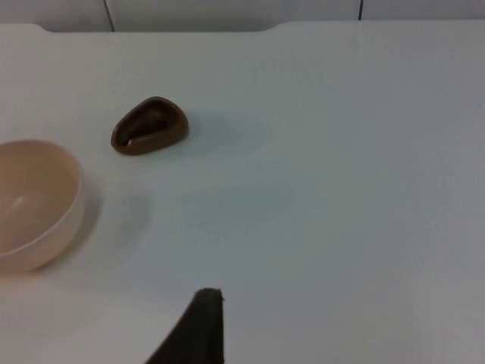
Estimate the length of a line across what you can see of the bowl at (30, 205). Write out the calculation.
Actual span ~ 13.0 cm
Edge pixels: (42, 141), (42, 265)
Span in the image = 265 - 141 = 124 px
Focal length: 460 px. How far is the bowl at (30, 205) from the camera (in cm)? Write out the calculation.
Depth = focal length * actual span / span in the image = 460 * 13.0 / 124 = 48.2 cm
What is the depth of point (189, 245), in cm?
46.7
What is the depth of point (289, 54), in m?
0.676
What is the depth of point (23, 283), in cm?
45.0
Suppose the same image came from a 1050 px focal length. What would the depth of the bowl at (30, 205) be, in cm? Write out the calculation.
Depth = focal length * actual span / span in the image = 1050 * 13.0 / 124 = 110.1 cm
